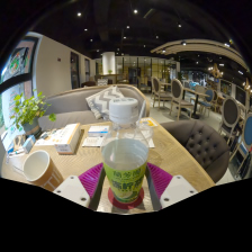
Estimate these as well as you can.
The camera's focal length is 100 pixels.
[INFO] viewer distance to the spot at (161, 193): 0.07 m.
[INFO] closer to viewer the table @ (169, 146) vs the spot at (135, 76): The table @ (169, 146).
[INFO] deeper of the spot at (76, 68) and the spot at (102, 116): The spot at (76, 68).
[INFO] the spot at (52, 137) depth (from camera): 0.40 m.
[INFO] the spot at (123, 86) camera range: 1.36 m.
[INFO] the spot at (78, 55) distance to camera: 3.10 m.
